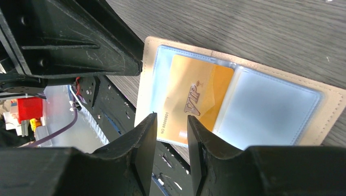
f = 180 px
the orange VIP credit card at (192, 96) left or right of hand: right
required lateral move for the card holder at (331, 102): right
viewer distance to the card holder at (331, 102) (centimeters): 11
